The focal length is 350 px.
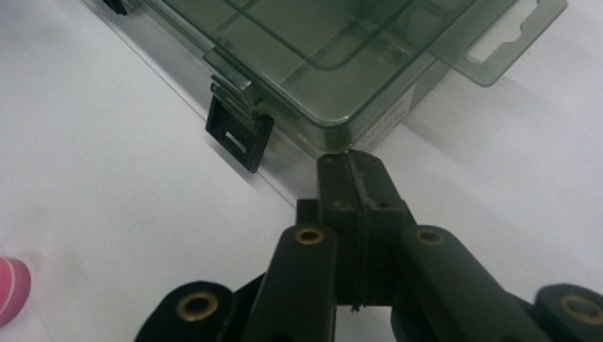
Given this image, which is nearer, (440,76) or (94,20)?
(440,76)

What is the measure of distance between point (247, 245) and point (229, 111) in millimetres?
49

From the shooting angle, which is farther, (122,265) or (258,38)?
(122,265)

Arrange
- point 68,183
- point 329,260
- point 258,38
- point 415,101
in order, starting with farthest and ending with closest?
point 68,183, point 415,101, point 258,38, point 329,260

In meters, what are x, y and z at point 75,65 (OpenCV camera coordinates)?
(-0.112, -0.052, 0.176)

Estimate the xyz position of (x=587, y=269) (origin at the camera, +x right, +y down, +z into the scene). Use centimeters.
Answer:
(9.0, 3.1, 10.8)

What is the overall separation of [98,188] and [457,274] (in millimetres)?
142

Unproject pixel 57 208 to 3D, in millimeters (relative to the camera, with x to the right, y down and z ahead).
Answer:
(-100, 15, 147)

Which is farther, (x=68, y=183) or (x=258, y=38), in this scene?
(x=68, y=183)

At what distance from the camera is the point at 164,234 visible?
136mm

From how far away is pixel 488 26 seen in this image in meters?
0.104

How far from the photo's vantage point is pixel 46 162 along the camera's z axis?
0.515 ft

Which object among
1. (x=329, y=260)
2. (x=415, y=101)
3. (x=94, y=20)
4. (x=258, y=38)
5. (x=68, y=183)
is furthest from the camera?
(x=94, y=20)

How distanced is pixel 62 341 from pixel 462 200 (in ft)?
0.488

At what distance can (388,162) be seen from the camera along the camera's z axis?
0.431 feet

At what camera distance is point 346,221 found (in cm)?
7.6

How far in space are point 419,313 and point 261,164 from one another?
0.292 feet

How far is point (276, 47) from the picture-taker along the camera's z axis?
10.2cm

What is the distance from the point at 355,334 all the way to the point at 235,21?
0.105m

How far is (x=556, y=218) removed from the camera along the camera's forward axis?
4.52 inches

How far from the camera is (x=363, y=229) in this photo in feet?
0.250

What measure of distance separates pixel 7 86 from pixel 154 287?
0.441 ft

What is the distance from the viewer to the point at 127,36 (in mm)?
178
